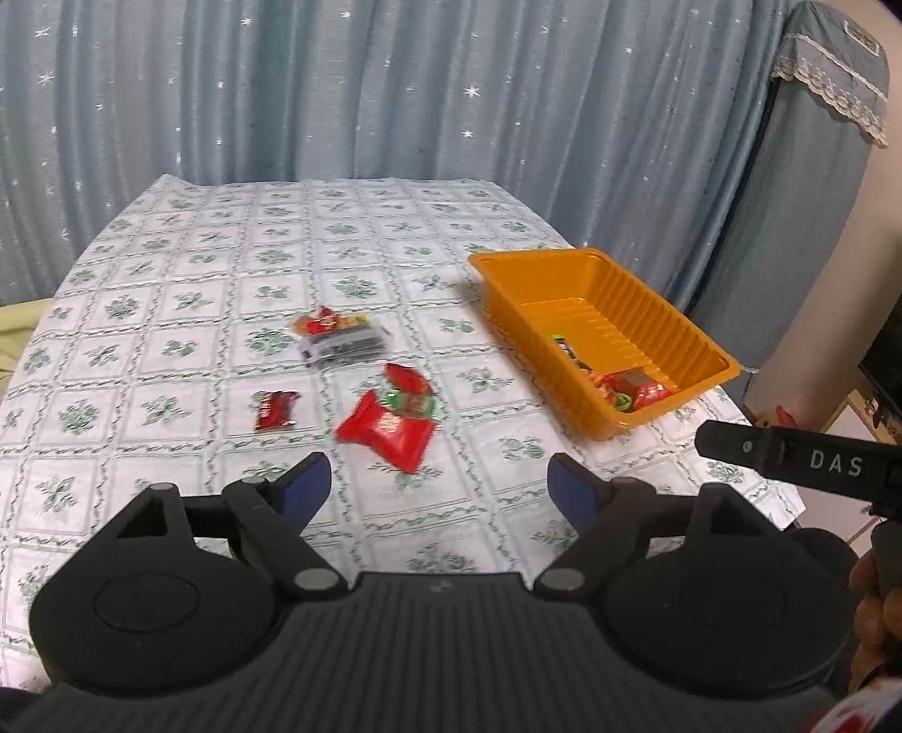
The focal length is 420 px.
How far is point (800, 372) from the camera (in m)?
1.215
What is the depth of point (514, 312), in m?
0.405
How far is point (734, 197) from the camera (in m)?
1.105
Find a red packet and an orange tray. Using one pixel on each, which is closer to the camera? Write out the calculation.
Red packet: pixel (399, 438), depth: about 32.0 cm
Orange tray: pixel (615, 322), depth: about 52.6 cm
Compare the depths: 32.0 < 52.6
Closer: red packet
